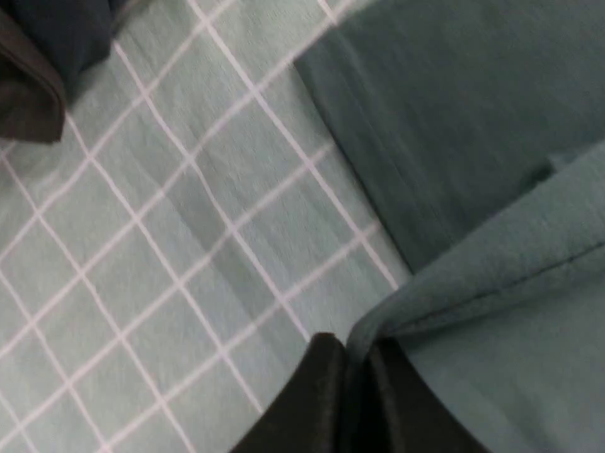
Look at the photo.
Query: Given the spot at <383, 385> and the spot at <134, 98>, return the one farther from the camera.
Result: spot at <134, 98>
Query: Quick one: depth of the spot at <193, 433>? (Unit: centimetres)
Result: 29.1
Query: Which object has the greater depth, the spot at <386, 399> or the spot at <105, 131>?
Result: spot at <105, 131>
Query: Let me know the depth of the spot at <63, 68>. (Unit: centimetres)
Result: 27.4
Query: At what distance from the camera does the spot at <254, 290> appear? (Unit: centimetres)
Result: 27.1
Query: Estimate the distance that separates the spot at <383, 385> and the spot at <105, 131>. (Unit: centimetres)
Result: 24.9
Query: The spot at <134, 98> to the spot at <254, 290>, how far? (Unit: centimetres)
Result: 11.4
